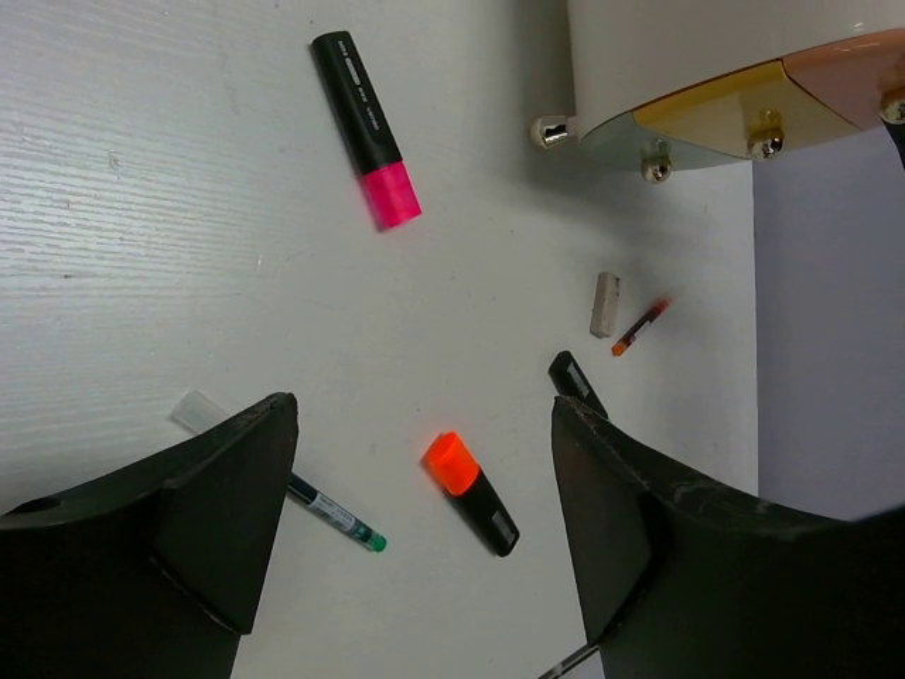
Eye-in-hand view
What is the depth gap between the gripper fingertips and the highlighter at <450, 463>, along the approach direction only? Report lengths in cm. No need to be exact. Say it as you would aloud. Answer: Eight centimetres.
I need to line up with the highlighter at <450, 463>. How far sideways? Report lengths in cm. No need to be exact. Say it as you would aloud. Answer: One centimetre to the right.
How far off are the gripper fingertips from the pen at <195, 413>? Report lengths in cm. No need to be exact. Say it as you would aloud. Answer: Fifteen centimetres.
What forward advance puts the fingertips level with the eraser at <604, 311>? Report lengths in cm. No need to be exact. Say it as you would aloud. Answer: Twenty-four centimetres.
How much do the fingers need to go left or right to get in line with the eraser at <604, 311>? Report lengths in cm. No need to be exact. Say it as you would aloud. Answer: Fourteen centimetres to the right.
